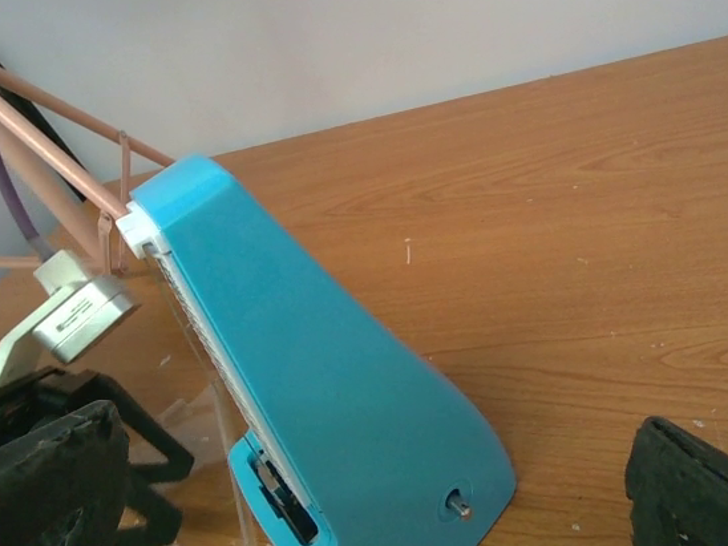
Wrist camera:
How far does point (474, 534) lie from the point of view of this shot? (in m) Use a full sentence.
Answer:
Point (474, 534) lies at roughly 0.230 m from the camera.
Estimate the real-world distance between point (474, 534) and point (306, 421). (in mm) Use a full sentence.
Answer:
In the real scene, point (474, 534) and point (306, 421) are separated by 113 mm, point to point.
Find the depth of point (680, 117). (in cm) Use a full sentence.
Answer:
Along the camera's viewing axis, point (680, 117) is 41.3 cm out.
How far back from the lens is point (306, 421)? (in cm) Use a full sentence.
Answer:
The range from the camera to point (306, 421) is 16.9 cm.
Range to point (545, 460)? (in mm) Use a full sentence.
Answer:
The depth of point (545, 460) is 254 mm.
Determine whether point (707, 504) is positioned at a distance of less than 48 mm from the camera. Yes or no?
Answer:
No
